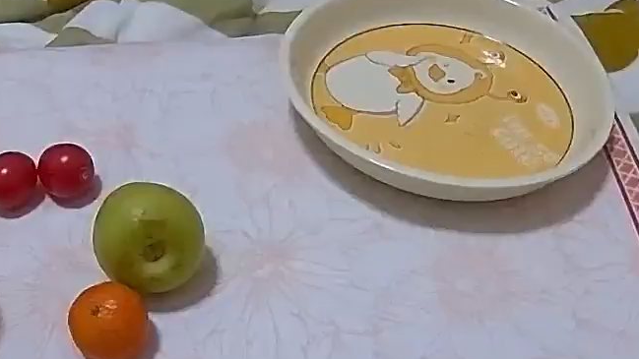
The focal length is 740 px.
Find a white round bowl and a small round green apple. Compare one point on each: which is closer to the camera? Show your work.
White round bowl: at (543, 34), depth ≈ 45.1 cm
Small round green apple: at (150, 239), depth ≈ 31.8 cm
Comparison: 31.8 < 45.1
Closer: small round green apple
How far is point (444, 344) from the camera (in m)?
0.331
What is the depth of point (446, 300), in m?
0.348
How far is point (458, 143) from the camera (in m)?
0.408
